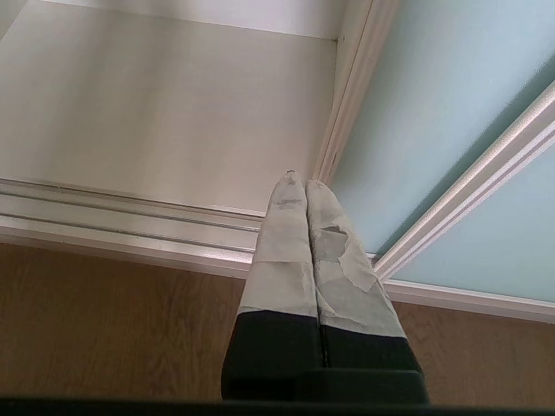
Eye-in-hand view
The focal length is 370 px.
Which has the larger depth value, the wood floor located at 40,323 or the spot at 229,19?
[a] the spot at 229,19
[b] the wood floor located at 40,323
a
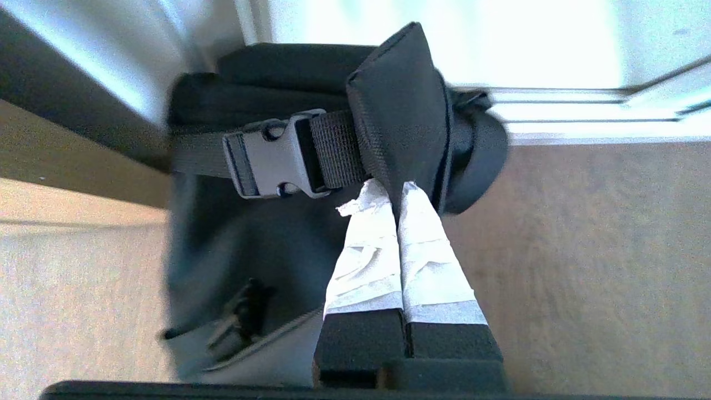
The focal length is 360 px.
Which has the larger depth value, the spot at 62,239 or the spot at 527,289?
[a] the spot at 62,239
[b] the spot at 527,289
b
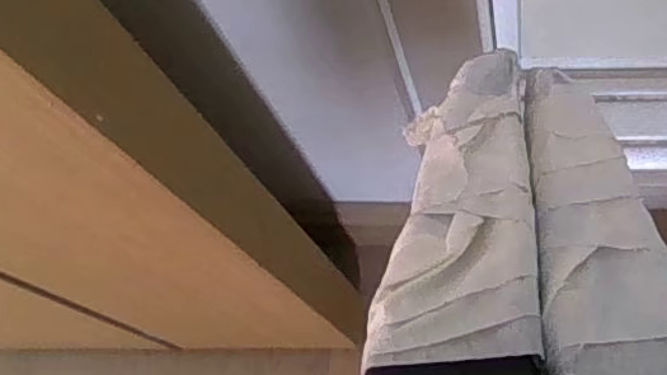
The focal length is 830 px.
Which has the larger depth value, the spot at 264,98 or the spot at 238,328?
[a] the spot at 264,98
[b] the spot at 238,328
b
